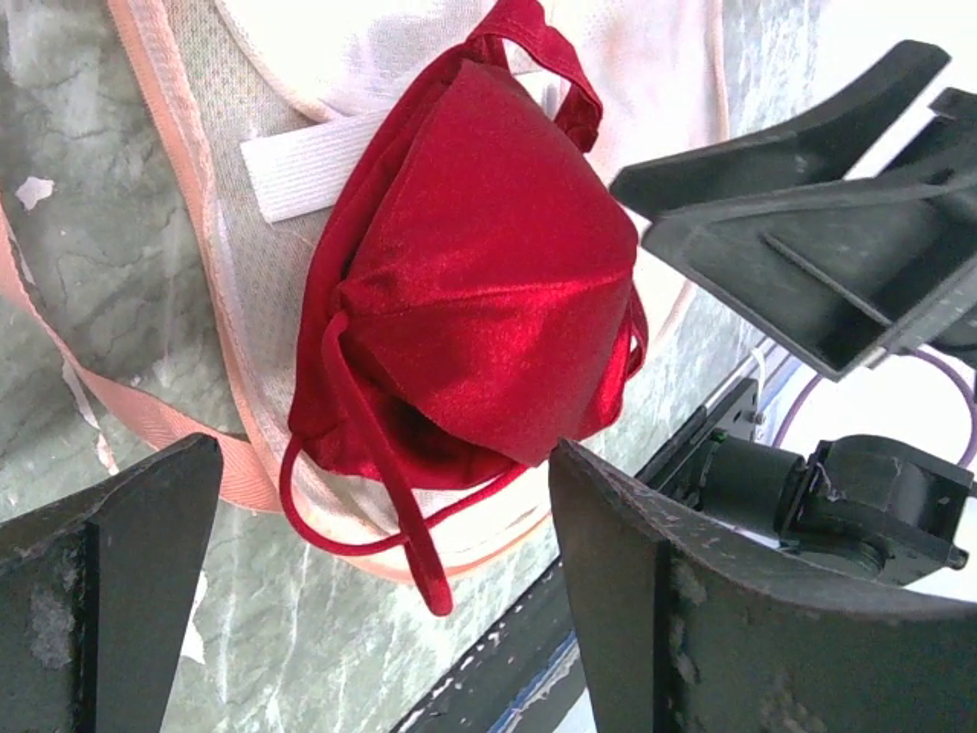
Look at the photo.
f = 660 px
- the red fabric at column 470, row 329 L-R distance from jaws: right: 0.8 inches
- fingers to the red fabric forward along the gripper's axis: 1.1 inches
